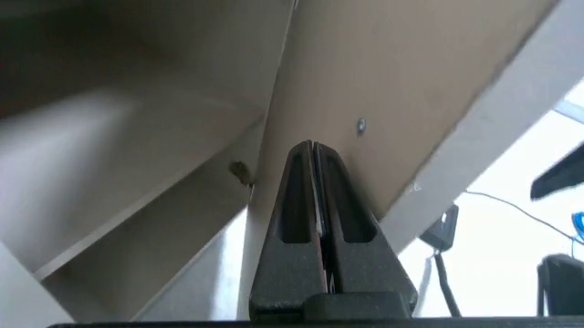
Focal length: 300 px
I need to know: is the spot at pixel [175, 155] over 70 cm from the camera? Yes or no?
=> no
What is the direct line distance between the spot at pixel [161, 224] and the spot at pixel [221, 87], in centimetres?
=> About 32.7 cm apart.
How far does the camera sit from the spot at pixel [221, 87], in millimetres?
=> It's about 567 mm away.
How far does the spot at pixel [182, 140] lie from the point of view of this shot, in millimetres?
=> Estimated at 451 mm.
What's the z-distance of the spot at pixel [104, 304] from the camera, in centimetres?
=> It's roughly 52.4 cm from the lens.
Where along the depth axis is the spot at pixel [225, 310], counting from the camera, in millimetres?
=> The depth is 699 mm.
